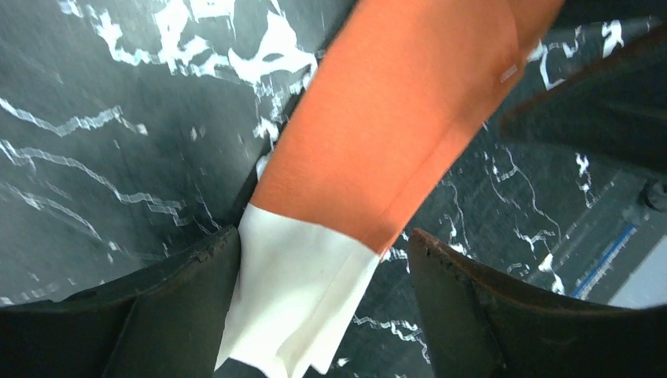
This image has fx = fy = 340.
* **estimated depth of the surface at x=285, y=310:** 158 mm.
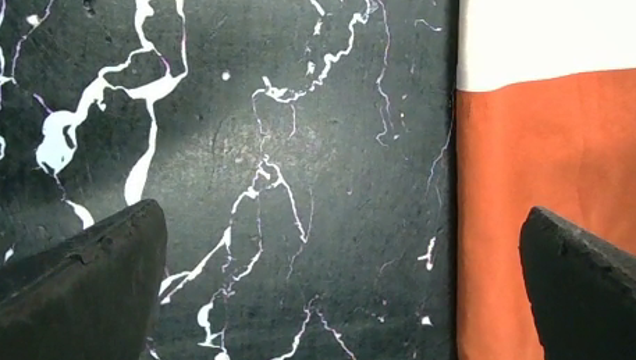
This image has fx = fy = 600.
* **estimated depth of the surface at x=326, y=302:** 258 mm.
